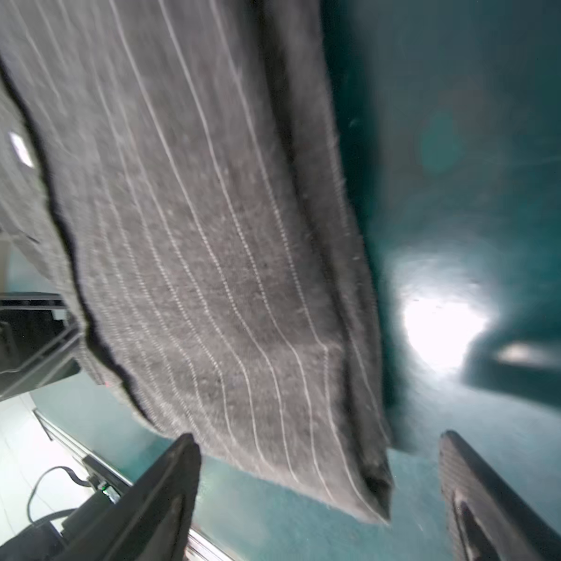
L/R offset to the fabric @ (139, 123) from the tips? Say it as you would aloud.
Left forty-nine millimetres

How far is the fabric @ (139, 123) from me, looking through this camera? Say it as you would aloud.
Ninety-four millimetres

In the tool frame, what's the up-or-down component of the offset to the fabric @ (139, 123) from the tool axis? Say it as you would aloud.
Up eighty-two millimetres

